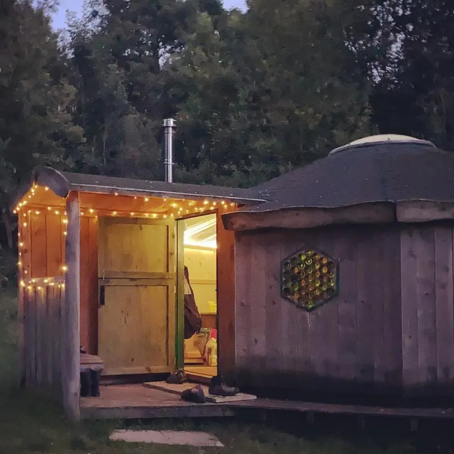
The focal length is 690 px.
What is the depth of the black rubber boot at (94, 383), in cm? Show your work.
Edges: (95, 369), (93, 397)
True size across the view ≈ 26.3 cm
Size in pixels = √((95 - 93)² + (397 - 369)²) = 28 px
Depth = focal length × true size / size in pixels = 690 × 26.3 / 28 = 648.1 cm
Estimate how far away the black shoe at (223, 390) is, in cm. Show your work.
Edges: (208, 388), (239, 391)
True size across the view ≈ 29.2 cm
Size in pixels = √((239 - 208)² + (391 - 388)²) = 31 px
Depth = focal length × true size / size in pixels = 690 × 29.2 / 31 = 649.9 cm
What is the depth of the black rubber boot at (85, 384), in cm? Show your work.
Edges: (85, 369), (85, 397)
True size across the view ≈ 25.9 cm
Size in pixels = 397 - 369 = 28 px
Depth = focal length × true size / size in pixels = 690 × 25.9 / 28 = 638.2 cm
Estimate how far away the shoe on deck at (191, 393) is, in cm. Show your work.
Edges: (180, 395), (204, 395)
True size across the view ≈ 23.0 cm
Size in pixels = 204 - 180 = 24 px
Depth = focal length × true size / size in pixels = 690 × 23.0 / 24 = 661.2 cm
